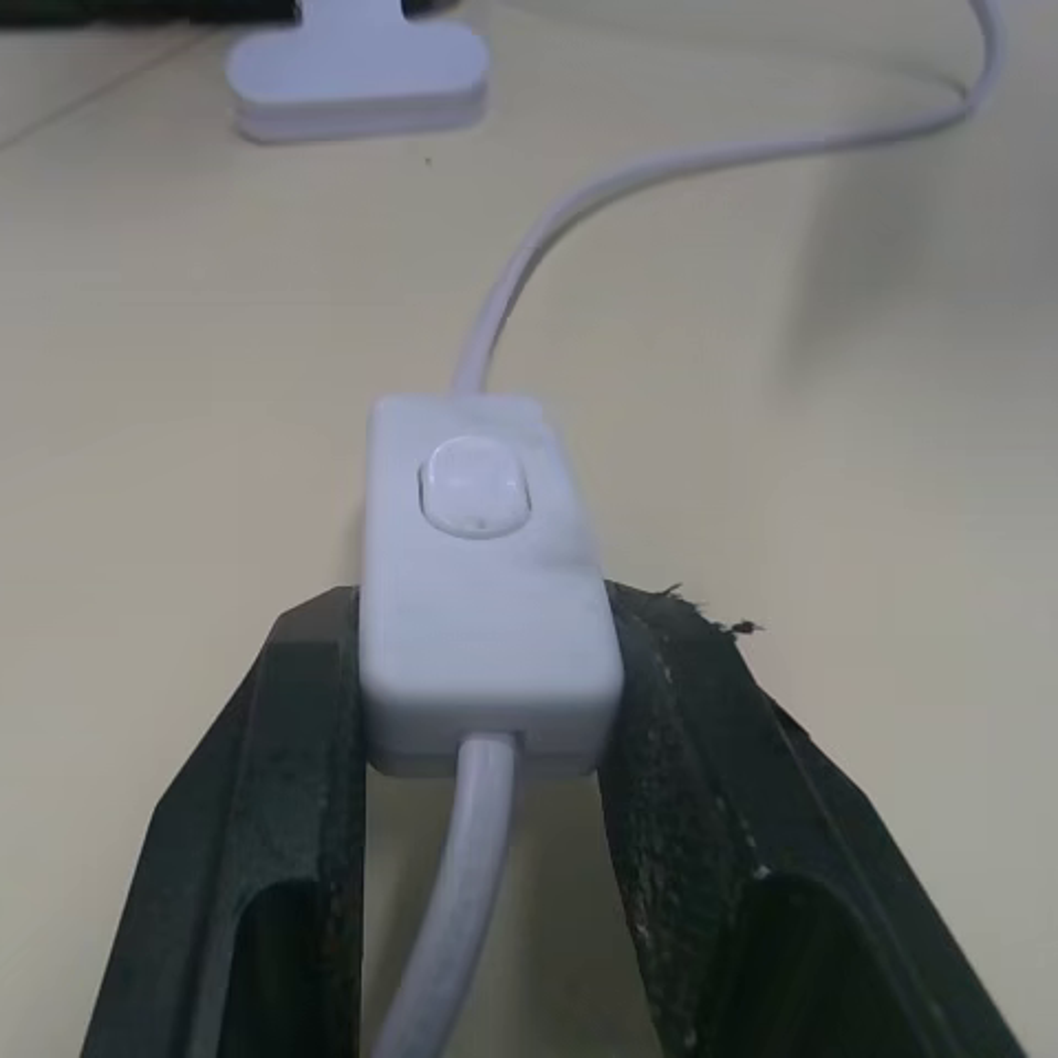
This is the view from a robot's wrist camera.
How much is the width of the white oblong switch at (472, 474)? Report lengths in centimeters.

Maybe 1.1 cm.

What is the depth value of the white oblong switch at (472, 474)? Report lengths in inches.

That's 3.6 in.

